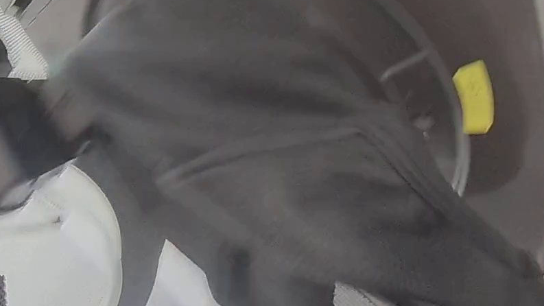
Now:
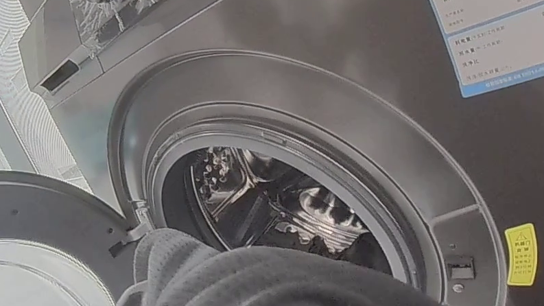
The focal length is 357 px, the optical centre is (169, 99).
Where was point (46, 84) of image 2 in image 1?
[17, 3]
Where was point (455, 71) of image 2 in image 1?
out of view
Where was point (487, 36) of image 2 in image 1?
out of view
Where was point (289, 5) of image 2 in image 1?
out of view
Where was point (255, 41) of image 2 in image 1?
out of view
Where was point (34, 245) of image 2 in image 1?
hidden
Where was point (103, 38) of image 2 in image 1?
out of view
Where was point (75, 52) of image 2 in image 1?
out of view
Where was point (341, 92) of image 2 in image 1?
out of view
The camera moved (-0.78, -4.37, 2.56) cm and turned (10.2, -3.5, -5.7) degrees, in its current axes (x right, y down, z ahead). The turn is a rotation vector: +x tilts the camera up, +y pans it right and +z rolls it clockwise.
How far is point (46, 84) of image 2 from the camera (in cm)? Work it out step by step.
Match in image 1: (17, 3)
Lens distortion: too large to triangulate
Estimated depth ≈ 49.2 cm
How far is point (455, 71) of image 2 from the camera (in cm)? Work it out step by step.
Match in image 1: out of view, so can't triangulate
Estimated depth ≈ 16.2 cm
